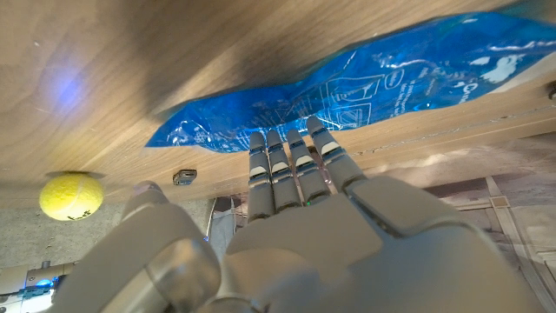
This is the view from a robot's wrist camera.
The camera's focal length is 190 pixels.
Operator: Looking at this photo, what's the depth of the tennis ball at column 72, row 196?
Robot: 27.3 cm
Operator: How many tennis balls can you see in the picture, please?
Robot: Just one
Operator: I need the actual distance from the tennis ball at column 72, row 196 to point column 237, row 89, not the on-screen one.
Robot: 30.4 cm
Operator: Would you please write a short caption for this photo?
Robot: Robot hand touching a blue plastic package
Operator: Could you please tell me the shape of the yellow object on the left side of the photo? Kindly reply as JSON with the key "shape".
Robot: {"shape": "round"}
